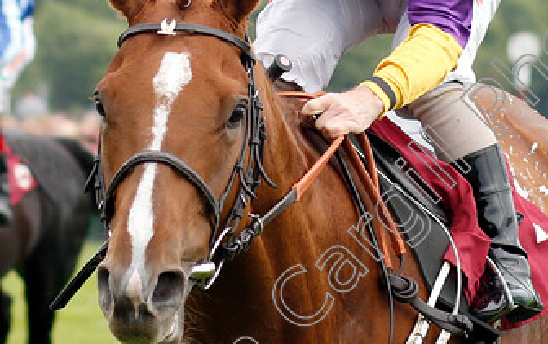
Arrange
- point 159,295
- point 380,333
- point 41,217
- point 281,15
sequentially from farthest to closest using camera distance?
point 41,217 > point 281,15 > point 380,333 > point 159,295

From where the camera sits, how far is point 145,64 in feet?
18.0

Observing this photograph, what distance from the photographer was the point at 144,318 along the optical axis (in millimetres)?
4931

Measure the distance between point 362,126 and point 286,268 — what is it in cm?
33

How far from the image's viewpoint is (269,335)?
20.5ft

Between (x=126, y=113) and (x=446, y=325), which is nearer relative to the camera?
(x=126, y=113)

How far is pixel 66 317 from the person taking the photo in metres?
29.2

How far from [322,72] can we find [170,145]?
2.70 meters

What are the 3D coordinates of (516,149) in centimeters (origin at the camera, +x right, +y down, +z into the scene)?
(71, -7, 894)

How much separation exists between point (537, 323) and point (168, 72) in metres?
2.78

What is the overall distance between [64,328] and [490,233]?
20.0 meters

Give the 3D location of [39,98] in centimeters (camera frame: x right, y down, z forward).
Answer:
(-451, -141, 5924)

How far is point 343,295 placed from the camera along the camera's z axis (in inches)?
259

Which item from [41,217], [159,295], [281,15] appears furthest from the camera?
[41,217]

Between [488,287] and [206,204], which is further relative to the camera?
[488,287]

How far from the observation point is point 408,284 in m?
6.78

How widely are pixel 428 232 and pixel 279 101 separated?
89 centimetres

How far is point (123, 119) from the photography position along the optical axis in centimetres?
538

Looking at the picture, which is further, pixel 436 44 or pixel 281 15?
pixel 281 15

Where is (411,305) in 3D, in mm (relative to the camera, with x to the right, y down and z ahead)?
(305, 296, 6811)

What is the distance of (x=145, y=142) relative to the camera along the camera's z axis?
529cm

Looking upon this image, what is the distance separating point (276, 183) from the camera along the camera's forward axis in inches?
238

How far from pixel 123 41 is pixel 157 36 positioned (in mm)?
94
